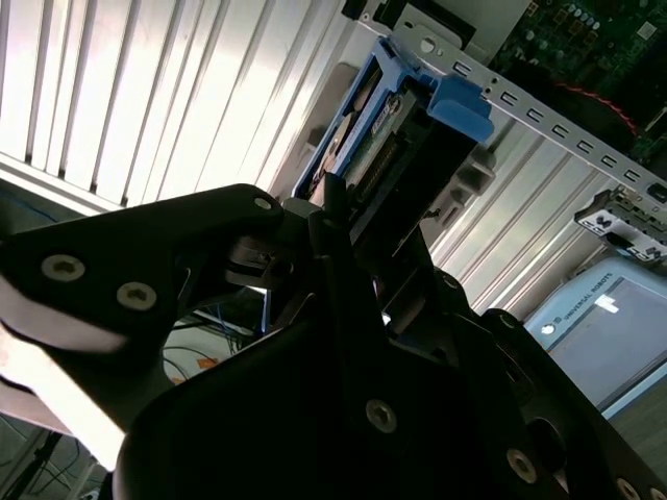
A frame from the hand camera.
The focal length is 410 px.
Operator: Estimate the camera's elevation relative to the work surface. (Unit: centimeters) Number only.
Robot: 45.6
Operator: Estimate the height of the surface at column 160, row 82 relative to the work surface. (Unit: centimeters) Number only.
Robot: 0.0
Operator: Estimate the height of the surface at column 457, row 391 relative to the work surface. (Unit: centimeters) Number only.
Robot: 39.8
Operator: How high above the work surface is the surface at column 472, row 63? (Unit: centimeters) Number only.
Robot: 17.0
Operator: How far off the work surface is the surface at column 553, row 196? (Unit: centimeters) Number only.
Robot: 0.0
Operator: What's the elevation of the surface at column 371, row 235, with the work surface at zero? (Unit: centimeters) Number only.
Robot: 33.7
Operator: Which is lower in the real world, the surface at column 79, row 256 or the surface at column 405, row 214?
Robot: surface at column 405, row 214
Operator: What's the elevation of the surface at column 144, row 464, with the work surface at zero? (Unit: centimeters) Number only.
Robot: 42.8
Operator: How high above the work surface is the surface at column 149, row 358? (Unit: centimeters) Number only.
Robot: 40.8
